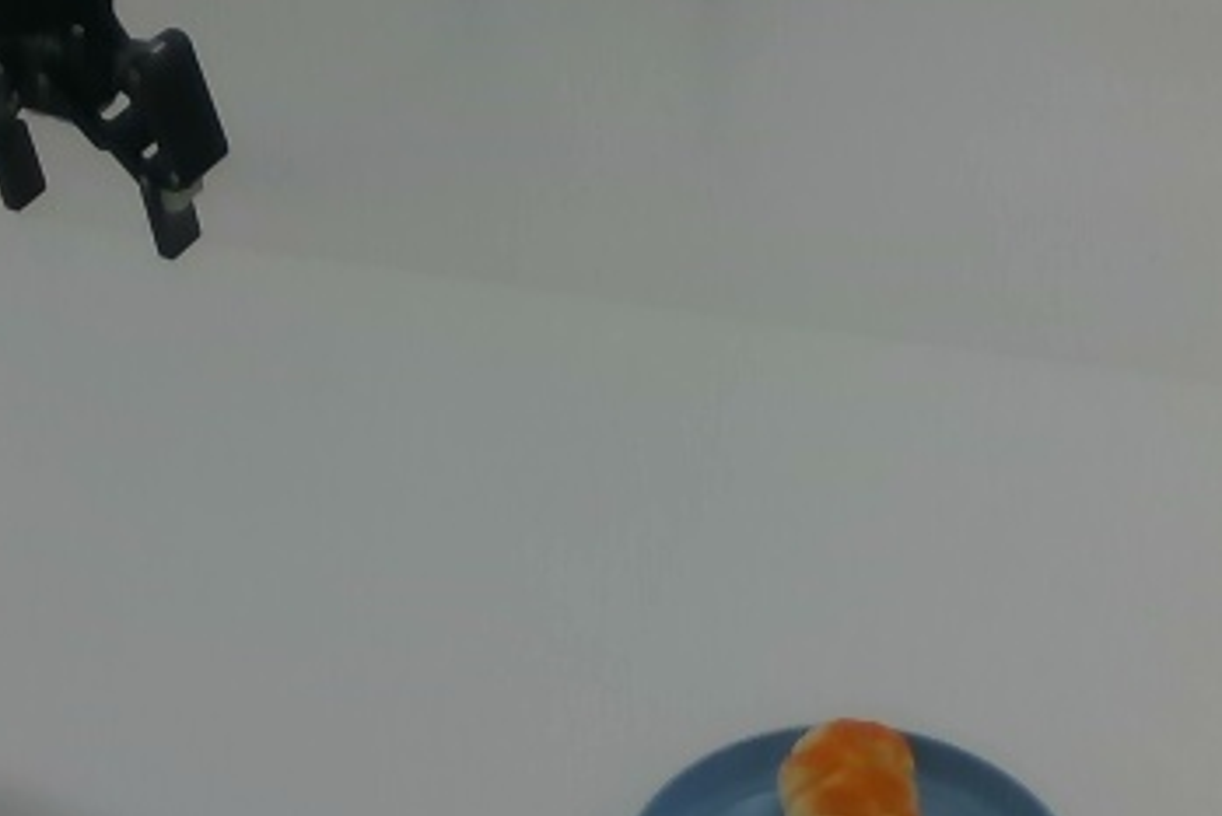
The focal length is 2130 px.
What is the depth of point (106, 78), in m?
0.853
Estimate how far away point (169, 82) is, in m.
0.839
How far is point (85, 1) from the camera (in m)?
0.835
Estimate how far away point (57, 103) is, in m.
0.864
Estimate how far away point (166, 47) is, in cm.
83.6
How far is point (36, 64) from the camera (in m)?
0.868
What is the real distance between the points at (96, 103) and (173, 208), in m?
0.054
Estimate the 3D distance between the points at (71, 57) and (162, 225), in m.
0.082
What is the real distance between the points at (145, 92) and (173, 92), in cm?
1.7
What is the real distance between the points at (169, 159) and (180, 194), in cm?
3.5
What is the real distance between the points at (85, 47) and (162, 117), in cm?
4.2
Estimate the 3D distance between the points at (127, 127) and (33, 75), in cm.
4.3
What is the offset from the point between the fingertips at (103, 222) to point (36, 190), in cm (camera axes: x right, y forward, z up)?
-3.3, 2.5, 1.6
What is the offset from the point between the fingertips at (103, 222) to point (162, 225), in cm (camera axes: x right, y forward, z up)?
3.1, -4.3, -0.5
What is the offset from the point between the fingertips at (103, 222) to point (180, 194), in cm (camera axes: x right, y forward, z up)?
3.9, -4.6, 0.8
